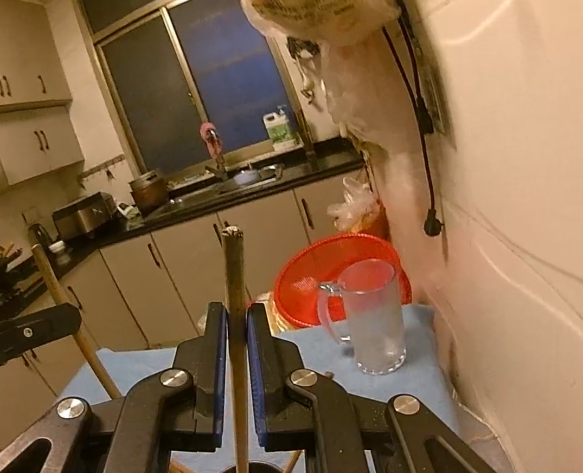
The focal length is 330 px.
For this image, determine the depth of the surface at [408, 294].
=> 83.9 cm from the camera.
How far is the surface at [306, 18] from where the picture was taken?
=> Around 41.3 cm.
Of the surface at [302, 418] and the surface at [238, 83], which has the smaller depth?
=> Looks like the surface at [302, 418].
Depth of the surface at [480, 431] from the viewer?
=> Roughly 45.9 cm from the viewpoint.
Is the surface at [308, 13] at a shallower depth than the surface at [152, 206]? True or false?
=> True.
